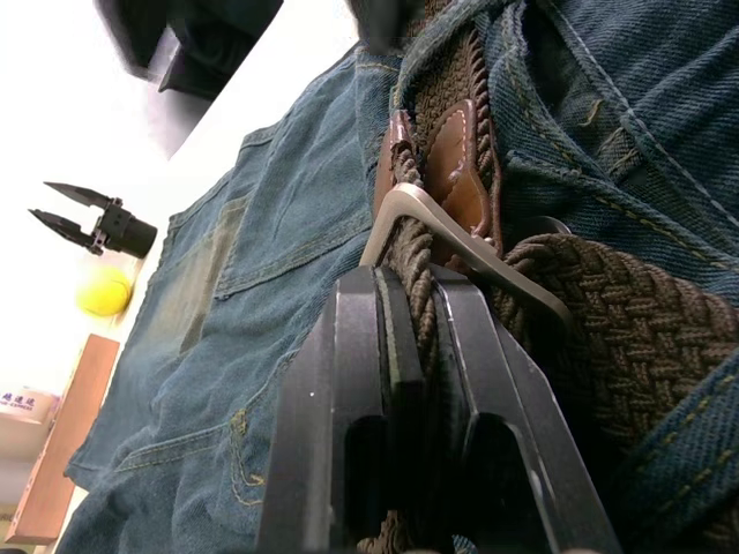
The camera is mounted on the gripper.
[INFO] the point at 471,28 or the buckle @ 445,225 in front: The buckle @ 445,225
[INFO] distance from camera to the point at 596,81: 12.0 centimeters
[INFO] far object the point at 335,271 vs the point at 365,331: The point at 335,271
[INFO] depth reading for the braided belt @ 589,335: 7.8 centimeters
